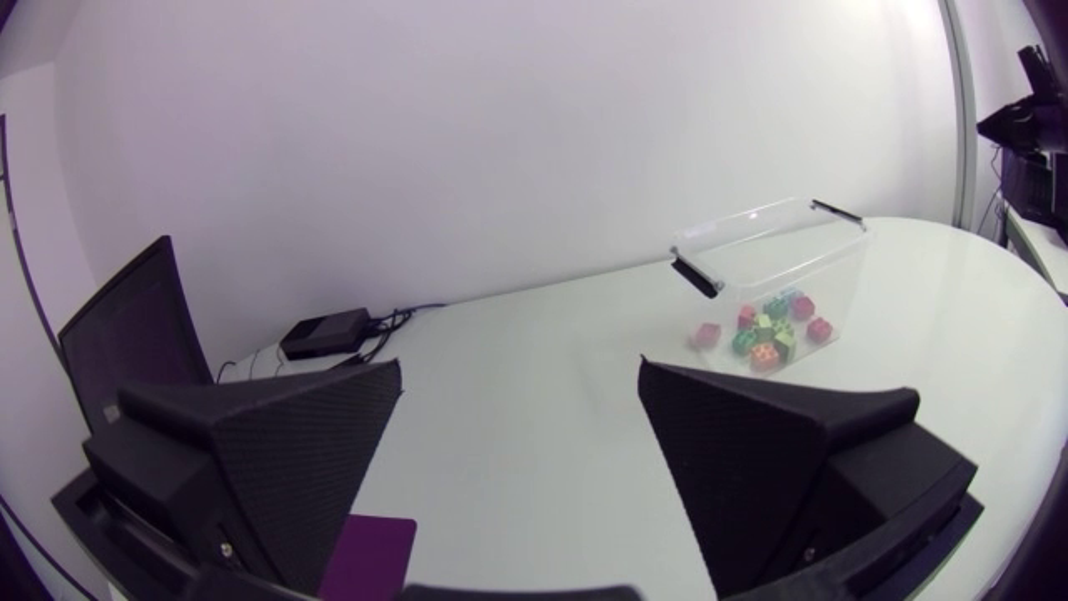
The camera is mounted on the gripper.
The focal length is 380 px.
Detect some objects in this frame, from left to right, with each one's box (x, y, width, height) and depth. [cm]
- black power adapter: [280, 307, 90, 54], 79.5 cm
- purple square mat: [319, 514, 98, 87], 32.6 cm
- clear plastic box: [673, 199, 198, 178], 33.2 cm
- colorful dice: [691, 322, 30, 27], 51.9 cm
- colorful dice: [733, 329, 25, 28], 46.5 cm
- colorful dice: [751, 342, 28, 30], 43.2 cm
- colorful dice: [753, 314, 21, 28], 38.2 cm
- colorful dice: [773, 332, 23, 32], 41.0 cm
- colorful dice: [789, 295, 27, 26], 37.4 cm
- colorful dice: [808, 317, 25, 27], 40.9 cm

